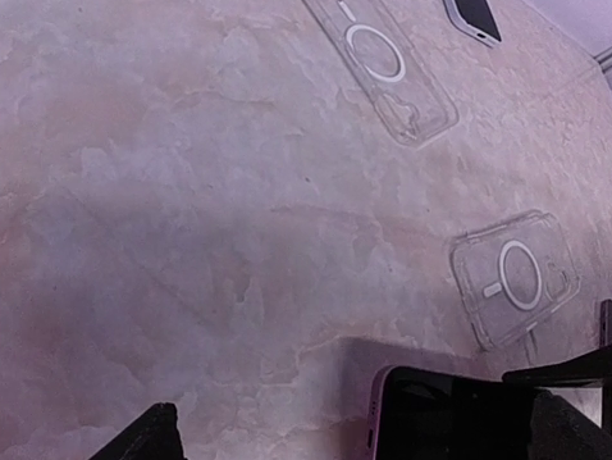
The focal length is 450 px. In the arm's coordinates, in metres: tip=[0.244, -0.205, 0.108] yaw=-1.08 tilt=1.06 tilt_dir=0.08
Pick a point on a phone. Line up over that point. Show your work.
Phone: at (467, 8)
Spot straight below the gripper: (212, 419)
Offset right in the picture ≈ 0.214 m
Offset up in the picture ≈ 0.384 m
Picture right, in the arm's axes = (cos(yaw), sin(yaw)) = (cos(-1.08), sin(-1.08)) = (0.471, -0.882)
Picture up, in the arm's axes = (-sin(yaw), cos(yaw)) = (0.882, 0.471)
Move = offset right * picture right + offset up * picture up = 0.214 * (0.471, -0.882) + 0.384 * (0.882, 0.471) = (0.439, -0.008) m
New position = tip + move = (0.244, -0.205) + (0.439, -0.008) = (0.683, -0.213) m
Length of the move = sqrt(0.439^2 + (-0.008)^2) = 0.439 m
Lined up before the move (within 0.02 m)? 0.439 >= 0.02, so no
